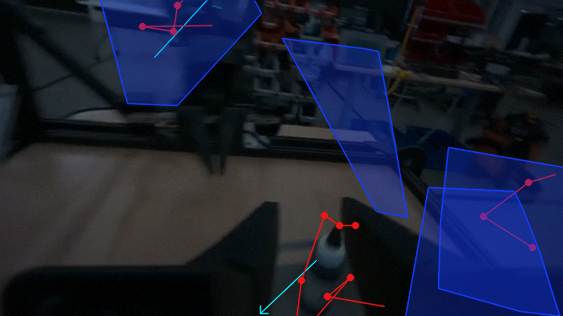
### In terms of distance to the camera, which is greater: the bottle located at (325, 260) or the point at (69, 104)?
the point at (69, 104)

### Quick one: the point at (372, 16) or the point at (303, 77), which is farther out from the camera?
the point at (372, 16)

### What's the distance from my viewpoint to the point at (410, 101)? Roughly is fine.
13 feet

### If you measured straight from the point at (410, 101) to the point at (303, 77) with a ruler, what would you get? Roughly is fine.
8 feet

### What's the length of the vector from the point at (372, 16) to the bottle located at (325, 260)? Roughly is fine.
15 feet

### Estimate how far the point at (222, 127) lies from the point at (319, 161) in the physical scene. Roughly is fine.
1 foot

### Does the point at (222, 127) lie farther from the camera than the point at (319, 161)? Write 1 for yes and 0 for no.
0

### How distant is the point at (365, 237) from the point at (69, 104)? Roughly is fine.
10 feet

